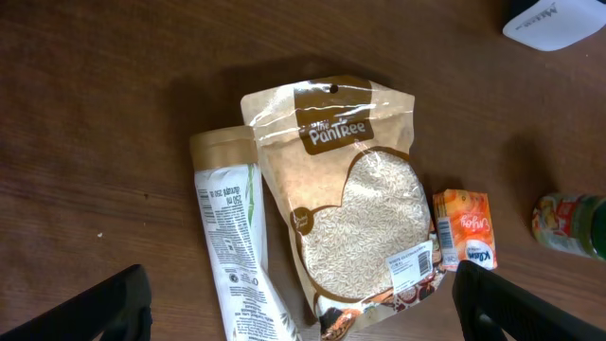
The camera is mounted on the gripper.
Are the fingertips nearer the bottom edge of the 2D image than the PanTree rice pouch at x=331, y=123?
Yes.
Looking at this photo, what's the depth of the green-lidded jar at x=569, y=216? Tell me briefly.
32.5 cm from the camera.
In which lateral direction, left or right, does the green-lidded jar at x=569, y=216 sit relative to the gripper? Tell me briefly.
Going by the photo, right.
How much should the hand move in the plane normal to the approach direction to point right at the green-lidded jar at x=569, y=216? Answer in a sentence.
Move the gripper 28.5 cm to the right and 11.4 cm down.
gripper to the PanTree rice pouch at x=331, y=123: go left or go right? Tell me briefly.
From what I can see, right.
